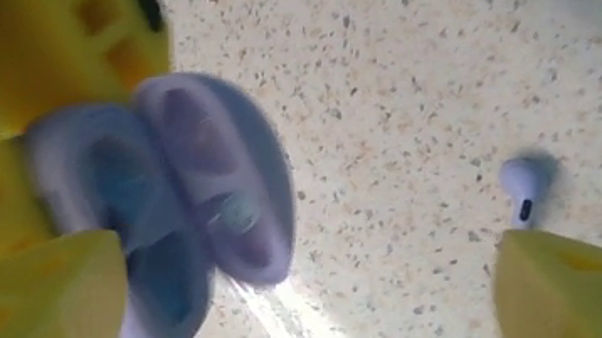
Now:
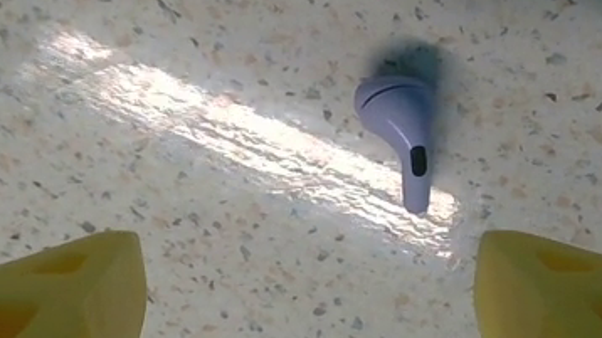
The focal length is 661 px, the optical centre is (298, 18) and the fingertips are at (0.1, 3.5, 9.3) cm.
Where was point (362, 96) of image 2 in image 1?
[504, 167]
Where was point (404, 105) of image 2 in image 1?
[527, 175]
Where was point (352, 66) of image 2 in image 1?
[505, 153]
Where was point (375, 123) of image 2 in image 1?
[506, 183]
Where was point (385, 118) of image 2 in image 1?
[513, 181]
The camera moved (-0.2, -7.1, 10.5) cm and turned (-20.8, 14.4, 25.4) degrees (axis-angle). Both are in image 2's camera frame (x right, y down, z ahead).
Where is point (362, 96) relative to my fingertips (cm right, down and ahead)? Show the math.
In image 1: (504, 167)
Lens distortion: small
Corrected for the turn = (504, 167) rotated by (20.8, -14.4, -25.4) degrees = (325, -134)
Shift in y = -134 - 96 = -230 px
Pixels from centre = -134 - 18 = -152 px
Depth = (focal length * move down - pixels from centre * move ahead) / shift = (661 * (-7.1) - (-152) * 10.5) / (-230) = (-4693.1 - (-1596)) / (-230) = -3097.1 / (-230) = 13.5 cm
Right of the camera = (x - centre x) * depth / focal length = (362 - 298) * 13.5 / 661 = 1.3 cm
Down from the camera = (y - centre y) * depth / focal length = (96 - 18) * 13.5 / 661 = 1.6 cm
Offset = (right, down, depth) - fingertips = (1.3, 1.6, 13.5) - (0.1, 3.5, 9.3) = (1.2, -1.9, 4.2) cm
Between the fingers? no
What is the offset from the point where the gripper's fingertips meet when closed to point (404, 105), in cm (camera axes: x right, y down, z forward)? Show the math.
In image 1: (527, 175)
Lens distortion: small
Corrected for the turn = (527, 175) rotated by (20.8, -14.4, -25.4) degrees = (347, -136)
Shift in y = -136 - 105 = -241 px
Pixels from centre = -136 - 18 = -154 px
Depth = (focal length * move down - pixels from centre * move ahead) / shift = (661 * (-7.1) - (-154) * 10.5) / (-241) = (-4693.1 - (-1617)) / (-241) = -3076.1 / (-241) = 12.8 cm
Right of the camera = (x - centre x) * depth / focal length = (404 - 298) * 12.8 / 661 = 2.1 cm
Down from the camera = (y - centre y) * depth / focal length = (105 - 18) * 12.8 / 661 = 1.7 cm
Offset = (right, down, depth) - fingertips = (2.1, 1.7, 12.8) - (0.1, 3.5, 9.3) = (2.0, -1.8, 3.5) cm
Between the fingers? no
